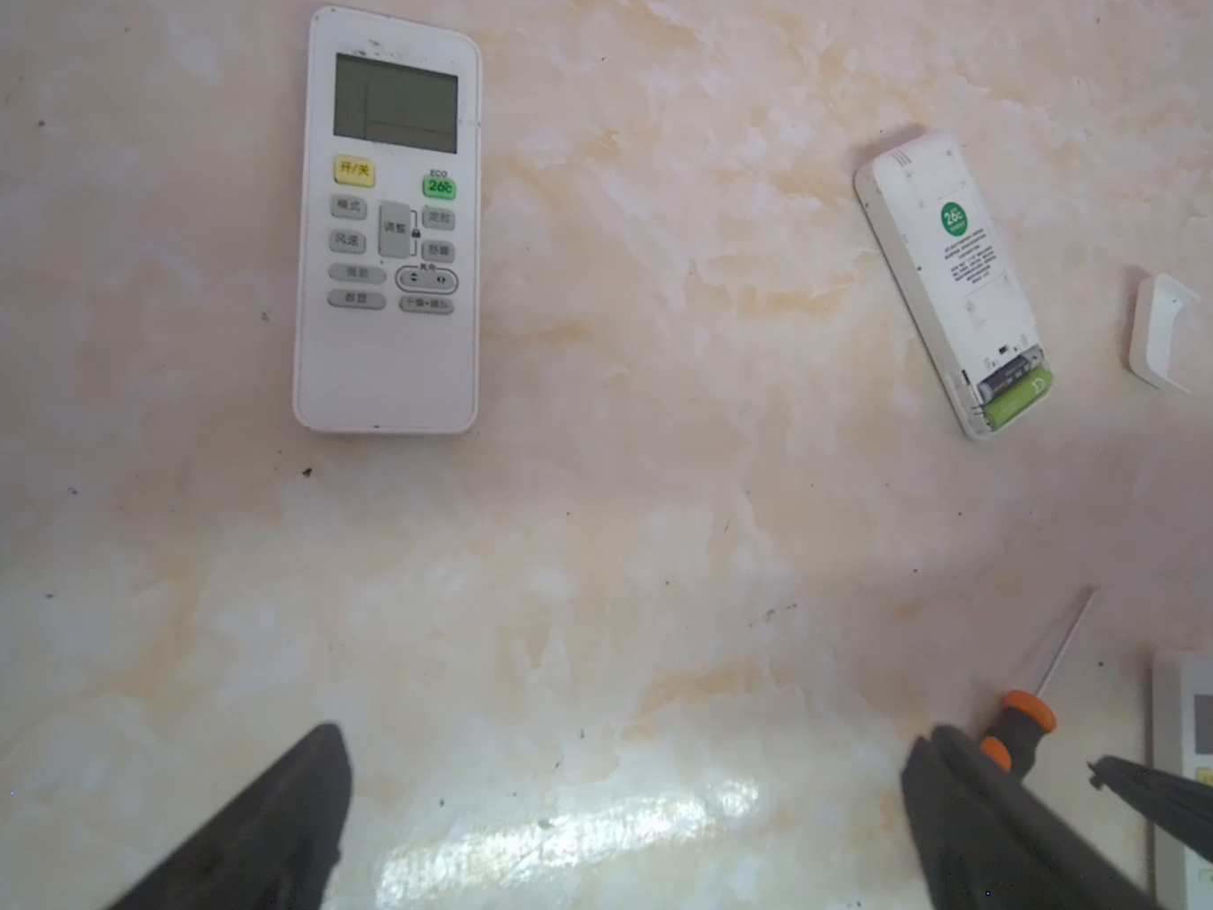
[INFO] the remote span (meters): 0.127
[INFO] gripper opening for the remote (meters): 0.053
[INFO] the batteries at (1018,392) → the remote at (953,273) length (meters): 0.060
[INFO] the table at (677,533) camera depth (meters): 0.227
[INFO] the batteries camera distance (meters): 0.272
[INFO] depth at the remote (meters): 0.264
